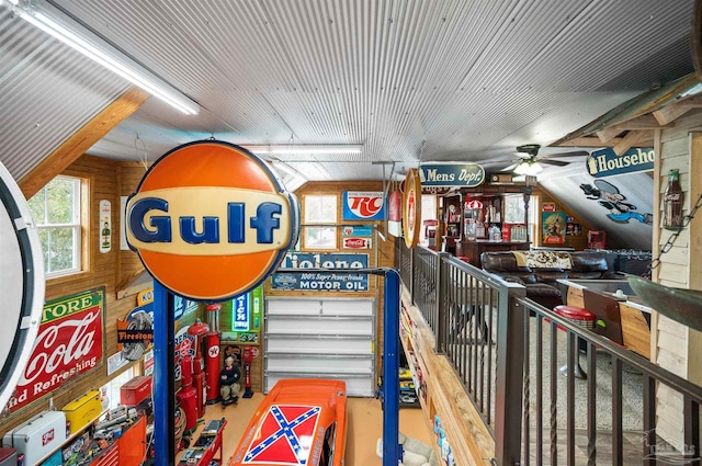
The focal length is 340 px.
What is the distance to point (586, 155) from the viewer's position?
6.07 m

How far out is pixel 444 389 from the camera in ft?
10.4

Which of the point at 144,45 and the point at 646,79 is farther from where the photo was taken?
the point at 646,79

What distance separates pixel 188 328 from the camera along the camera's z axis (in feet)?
29.0

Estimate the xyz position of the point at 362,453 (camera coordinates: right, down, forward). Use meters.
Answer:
(0.25, 4.80, 7.40)

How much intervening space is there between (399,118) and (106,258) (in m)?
5.73

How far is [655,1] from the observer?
1.88 m

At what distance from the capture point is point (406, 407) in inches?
342

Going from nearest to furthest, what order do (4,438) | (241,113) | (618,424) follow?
(618,424) < (241,113) < (4,438)

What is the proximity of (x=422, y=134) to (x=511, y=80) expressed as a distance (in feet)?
5.96

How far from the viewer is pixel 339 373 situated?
9711mm

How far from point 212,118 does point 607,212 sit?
32.5ft

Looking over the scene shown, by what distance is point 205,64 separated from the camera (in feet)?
8.51

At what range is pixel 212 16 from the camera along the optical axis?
79.4 inches

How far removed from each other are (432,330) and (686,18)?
356cm

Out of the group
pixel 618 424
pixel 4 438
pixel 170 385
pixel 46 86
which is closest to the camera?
pixel 618 424

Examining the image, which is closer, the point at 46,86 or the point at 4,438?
the point at 46,86

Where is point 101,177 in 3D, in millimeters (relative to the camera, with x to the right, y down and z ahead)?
(-4408, -988, 6008)

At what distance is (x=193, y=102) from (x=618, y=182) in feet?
27.8

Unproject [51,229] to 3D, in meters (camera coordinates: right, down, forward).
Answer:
(-4.54, -0.05, 5.15)

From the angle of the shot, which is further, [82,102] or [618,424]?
[82,102]

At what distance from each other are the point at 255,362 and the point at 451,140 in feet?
27.0

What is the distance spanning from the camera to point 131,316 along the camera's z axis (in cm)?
674
